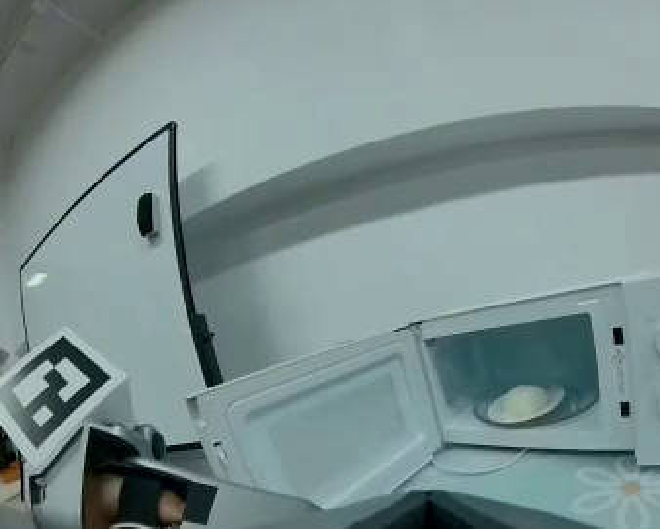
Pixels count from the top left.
distance from camera to the spot at (x=500, y=86): 71 cm
farther of the spot at (x=520, y=207) and the spot at (x=272, y=196): the spot at (x=272, y=196)
the spot at (x=270, y=225) vs the spot at (x=172, y=211) farther: the spot at (x=270, y=225)
depth to the spot at (x=213, y=487): 12 cm
lens-to-spot at (x=368, y=217) distance: 95 cm
3D distance between the spot at (x=213, y=487) and the spot at (x=172, y=211): 84 cm
